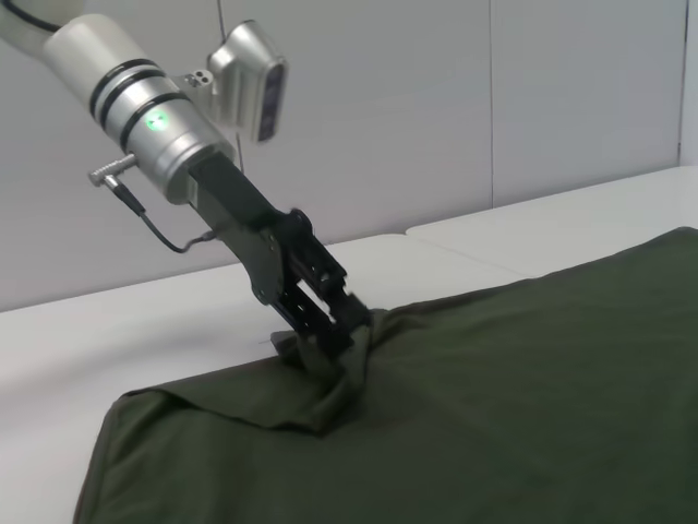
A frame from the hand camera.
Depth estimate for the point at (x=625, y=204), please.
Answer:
about 92.8 centimeters
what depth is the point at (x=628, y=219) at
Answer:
about 84.9 centimeters
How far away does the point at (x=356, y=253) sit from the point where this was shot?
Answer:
about 82.6 centimeters
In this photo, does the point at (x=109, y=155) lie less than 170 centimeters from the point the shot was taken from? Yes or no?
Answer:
yes
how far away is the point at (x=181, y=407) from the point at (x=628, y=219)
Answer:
about 63.2 centimeters
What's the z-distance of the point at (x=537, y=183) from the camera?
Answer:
about 102.7 centimeters
